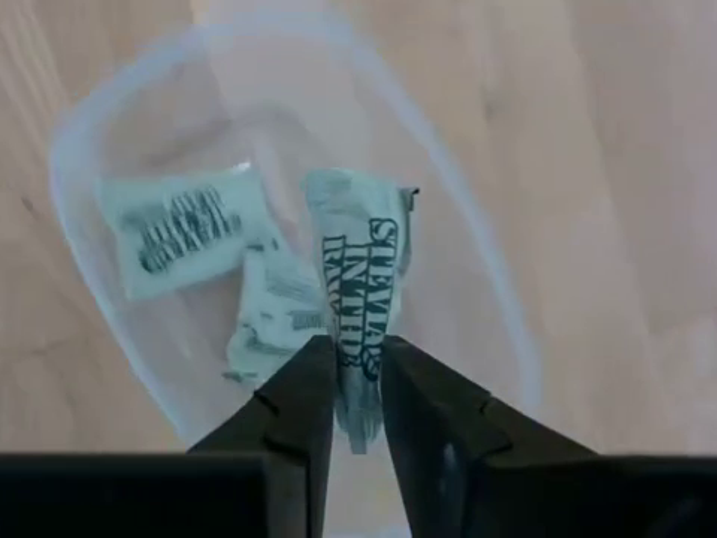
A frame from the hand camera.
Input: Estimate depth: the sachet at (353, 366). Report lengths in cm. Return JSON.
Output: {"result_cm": 10.2}
